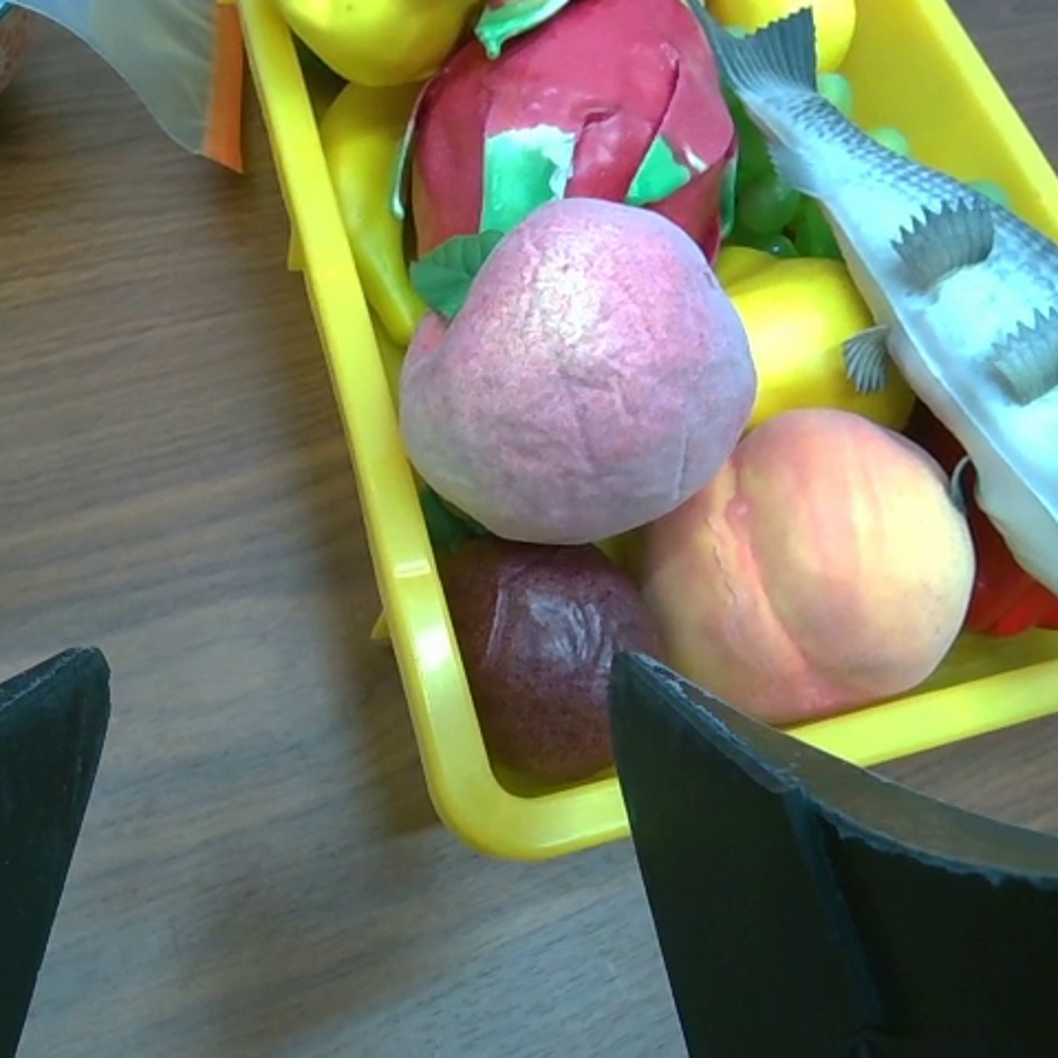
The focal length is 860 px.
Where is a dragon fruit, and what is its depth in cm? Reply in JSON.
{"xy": [567, 100], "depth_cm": 21.1}
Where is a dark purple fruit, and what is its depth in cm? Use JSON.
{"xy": [545, 649], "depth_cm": 19.3}
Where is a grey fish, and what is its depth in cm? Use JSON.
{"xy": [964, 289], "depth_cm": 19.0}
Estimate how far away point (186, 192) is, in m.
0.292
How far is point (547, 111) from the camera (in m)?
0.211
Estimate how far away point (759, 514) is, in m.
0.199
